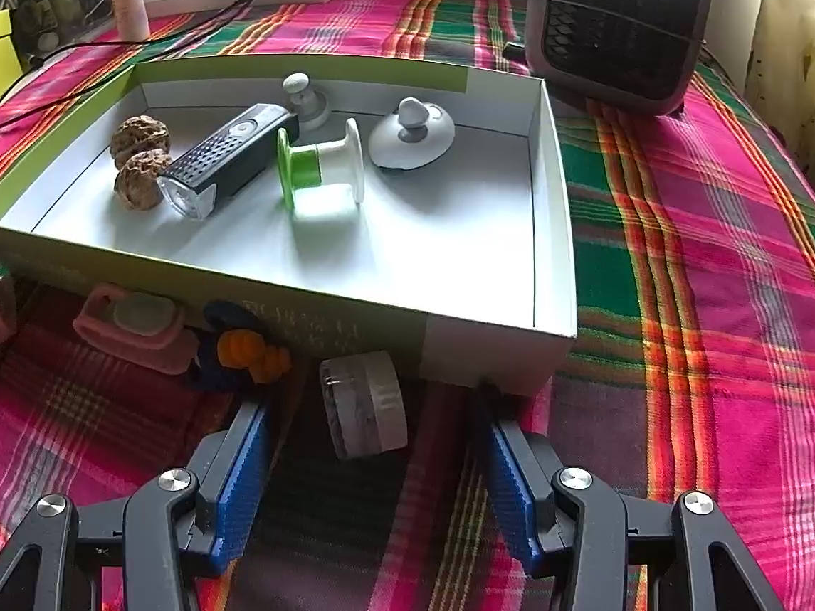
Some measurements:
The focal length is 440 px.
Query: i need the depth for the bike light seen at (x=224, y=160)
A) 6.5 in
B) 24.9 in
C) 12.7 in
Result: A
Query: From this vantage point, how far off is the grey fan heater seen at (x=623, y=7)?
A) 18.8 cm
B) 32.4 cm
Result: A
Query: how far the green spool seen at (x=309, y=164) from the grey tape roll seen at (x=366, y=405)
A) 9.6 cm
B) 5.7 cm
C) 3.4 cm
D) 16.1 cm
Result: A
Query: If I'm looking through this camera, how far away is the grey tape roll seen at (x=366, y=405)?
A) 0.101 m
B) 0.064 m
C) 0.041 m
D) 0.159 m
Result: A
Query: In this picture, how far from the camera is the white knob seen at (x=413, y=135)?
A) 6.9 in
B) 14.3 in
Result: A
